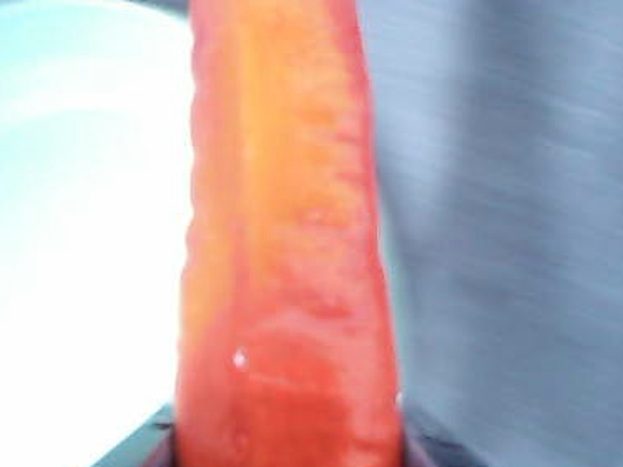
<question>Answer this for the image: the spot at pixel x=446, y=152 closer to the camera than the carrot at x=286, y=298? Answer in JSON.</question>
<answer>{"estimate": false}</answer>
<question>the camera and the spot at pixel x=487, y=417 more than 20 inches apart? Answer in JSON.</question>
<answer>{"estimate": false}</answer>
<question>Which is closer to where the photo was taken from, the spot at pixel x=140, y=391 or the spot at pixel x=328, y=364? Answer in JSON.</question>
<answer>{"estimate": "spot at pixel x=328, y=364"}</answer>
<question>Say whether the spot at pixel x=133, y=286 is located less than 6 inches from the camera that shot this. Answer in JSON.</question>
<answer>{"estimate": false}</answer>
